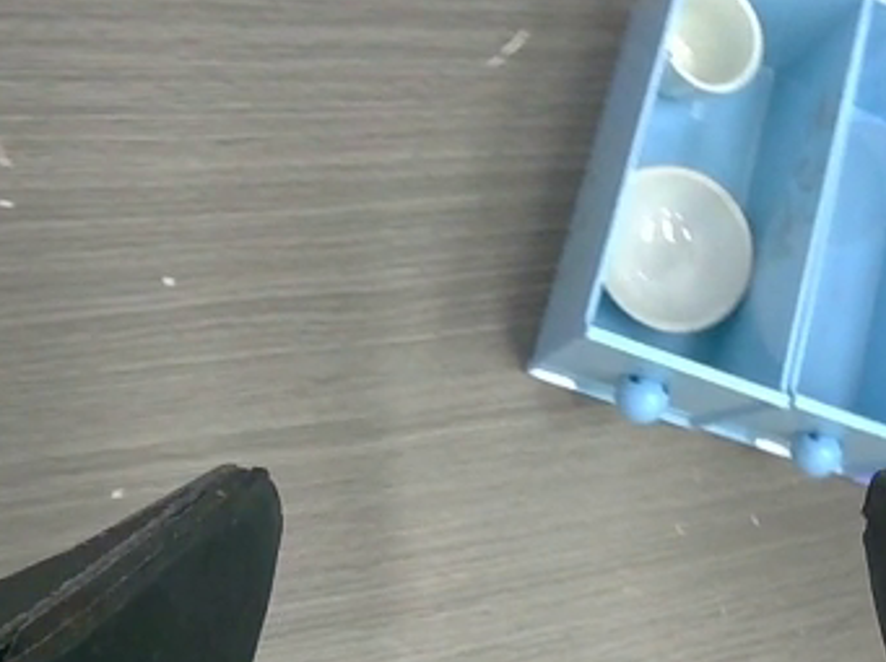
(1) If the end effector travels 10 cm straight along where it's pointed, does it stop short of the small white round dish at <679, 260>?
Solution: Yes.
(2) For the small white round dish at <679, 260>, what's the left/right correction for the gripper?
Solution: Right: 3.8 cm.
